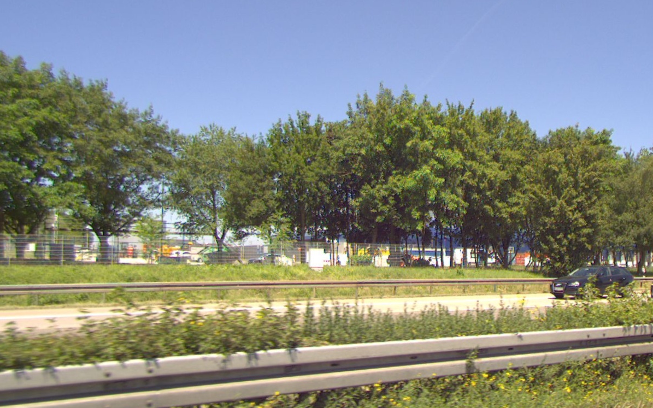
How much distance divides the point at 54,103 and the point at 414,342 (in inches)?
1910

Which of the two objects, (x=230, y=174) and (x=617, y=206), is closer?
(x=617, y=206)

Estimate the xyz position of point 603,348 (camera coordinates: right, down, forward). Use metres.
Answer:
(2.70, 1.35, 4.87)

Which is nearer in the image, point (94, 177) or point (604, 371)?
point (604, 371)

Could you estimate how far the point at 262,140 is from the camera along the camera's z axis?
4959 centimetres

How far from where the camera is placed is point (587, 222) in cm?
3350

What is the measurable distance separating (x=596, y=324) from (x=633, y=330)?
23.0 inches

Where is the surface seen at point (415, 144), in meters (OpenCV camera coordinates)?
(6.52, -4.18, 39.11)

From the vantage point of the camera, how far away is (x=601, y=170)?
34.2 m

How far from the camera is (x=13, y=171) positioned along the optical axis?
40.5 metres

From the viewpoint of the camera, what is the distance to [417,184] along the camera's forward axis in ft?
128

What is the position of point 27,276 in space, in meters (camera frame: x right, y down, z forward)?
(-11.74, 2.83, 23.17)

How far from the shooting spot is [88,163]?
1764 inches

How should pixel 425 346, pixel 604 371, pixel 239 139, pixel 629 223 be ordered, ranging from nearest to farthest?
pixel 425 346 → pixel 604 371 → pixel 629 223 → pixel 239 139

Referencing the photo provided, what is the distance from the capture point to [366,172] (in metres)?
42.0

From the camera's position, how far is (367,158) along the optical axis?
141 feet

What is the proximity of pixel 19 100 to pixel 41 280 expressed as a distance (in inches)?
1038

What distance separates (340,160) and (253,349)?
3995 centimetres

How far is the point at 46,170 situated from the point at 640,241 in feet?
158

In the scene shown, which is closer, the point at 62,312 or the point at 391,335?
the point at 391,335

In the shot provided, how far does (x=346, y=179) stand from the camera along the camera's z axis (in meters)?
49.7

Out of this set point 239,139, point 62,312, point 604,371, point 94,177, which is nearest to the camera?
point 604,371

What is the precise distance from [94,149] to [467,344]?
4647cm
